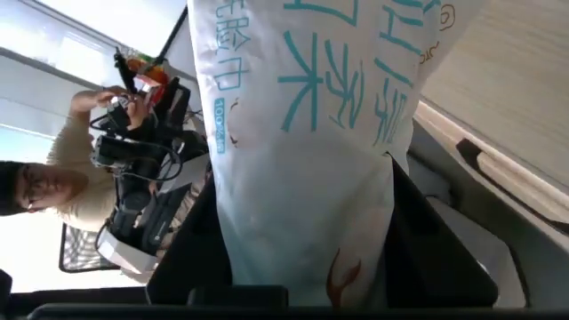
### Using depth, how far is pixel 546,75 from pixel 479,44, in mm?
54

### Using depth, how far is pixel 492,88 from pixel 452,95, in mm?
26

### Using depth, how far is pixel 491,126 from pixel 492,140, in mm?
10

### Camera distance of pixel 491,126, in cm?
21.0

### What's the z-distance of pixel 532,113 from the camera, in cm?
19.5

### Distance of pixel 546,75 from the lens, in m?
0.194

